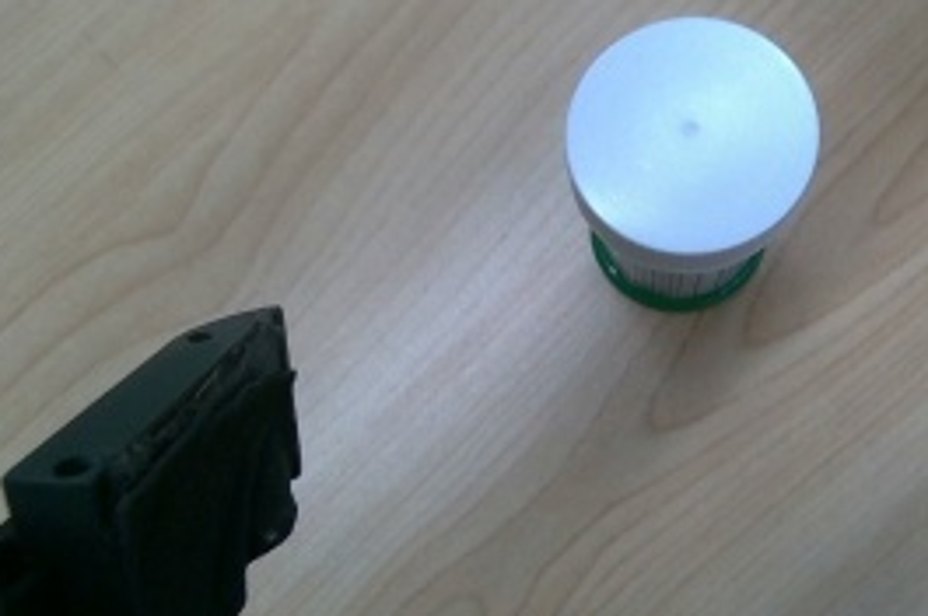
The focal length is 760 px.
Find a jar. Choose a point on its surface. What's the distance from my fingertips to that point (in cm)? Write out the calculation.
Where the fingertips would meet: at (618, 383), depth ≈ 11.4 cm
Jar: at (695, 152), depth ≈ 11.9 cm
Ahead = object depth - fingertip depth = 11.9 - 11.4 = 0.5 cm
Right of the fingertips ≈ 1.3 cm
Down from the fingertips ≈ -3.6 cm
Straight-line distance = sqrt(ahead^2 + right^2 + down^2) = sqrt(0.5^2 + 1.3^2 + (-3.6)^2) = 3.9 cm
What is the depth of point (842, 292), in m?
0.17
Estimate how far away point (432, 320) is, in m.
0.18
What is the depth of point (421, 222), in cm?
18.1
